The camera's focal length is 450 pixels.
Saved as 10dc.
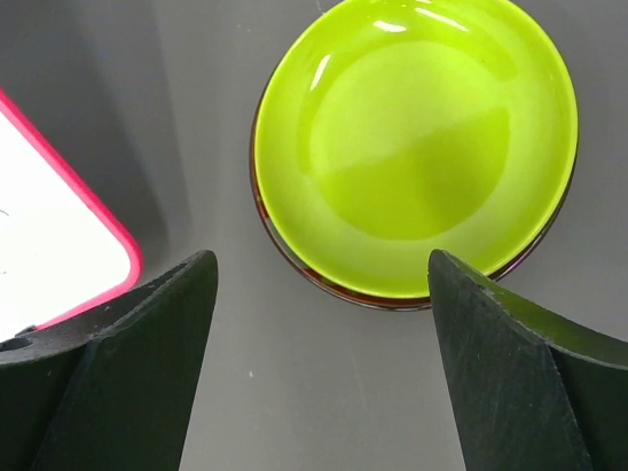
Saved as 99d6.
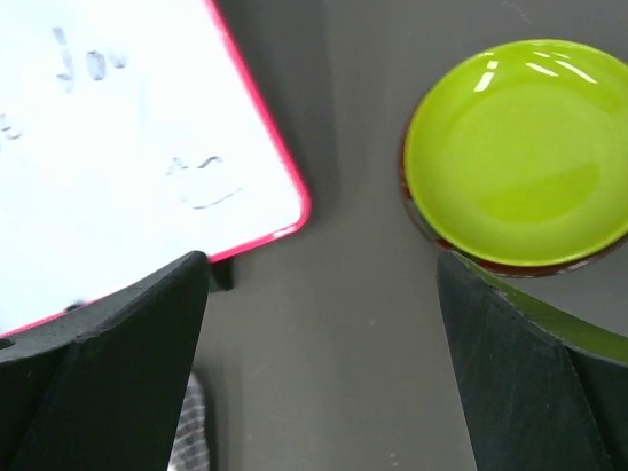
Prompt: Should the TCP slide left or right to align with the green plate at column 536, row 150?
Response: right

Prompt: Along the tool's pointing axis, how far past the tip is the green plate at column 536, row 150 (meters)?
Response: 0.129

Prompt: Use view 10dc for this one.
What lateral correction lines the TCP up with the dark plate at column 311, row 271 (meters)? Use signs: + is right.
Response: -0.007

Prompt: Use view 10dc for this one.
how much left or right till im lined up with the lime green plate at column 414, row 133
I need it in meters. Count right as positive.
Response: 0.043

